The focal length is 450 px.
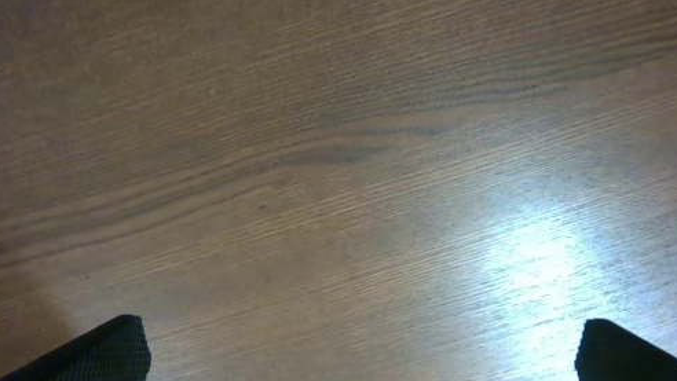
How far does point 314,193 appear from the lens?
0.880ft

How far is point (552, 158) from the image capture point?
26.6 centimetres

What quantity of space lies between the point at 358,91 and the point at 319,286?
125 mm

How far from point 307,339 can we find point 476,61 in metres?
0.204

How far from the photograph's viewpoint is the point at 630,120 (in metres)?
0.260

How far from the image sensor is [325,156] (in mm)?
261

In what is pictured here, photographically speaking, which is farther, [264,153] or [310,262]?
[310,262]

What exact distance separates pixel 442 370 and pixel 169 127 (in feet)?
0.784

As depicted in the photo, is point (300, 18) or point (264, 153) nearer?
point (300, 18)

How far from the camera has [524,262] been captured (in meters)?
0.287

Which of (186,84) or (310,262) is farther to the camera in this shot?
(310,262)

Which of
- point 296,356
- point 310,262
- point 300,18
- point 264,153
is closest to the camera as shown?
point 300,18

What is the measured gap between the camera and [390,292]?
291 millimetres

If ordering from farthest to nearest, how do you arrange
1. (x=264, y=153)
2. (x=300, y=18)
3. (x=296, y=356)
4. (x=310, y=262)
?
(x=296, y=356) → (x=310, y=262) → (x=264, y=153) → (x=300, y=18)

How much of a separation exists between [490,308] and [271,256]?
14.9 centimetres

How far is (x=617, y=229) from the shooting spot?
0.925ft

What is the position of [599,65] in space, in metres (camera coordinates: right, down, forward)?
(0.152, -0.073, 0.249)

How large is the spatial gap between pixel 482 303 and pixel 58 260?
267 millimetres

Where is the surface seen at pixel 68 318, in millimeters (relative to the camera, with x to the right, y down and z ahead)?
(-168, 80, 289)

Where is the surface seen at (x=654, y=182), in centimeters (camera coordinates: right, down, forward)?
(20.2, -0.5, 27.3)

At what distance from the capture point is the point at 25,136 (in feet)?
0.831

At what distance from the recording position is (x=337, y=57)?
9.62 inches

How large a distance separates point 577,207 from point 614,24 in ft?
0.364
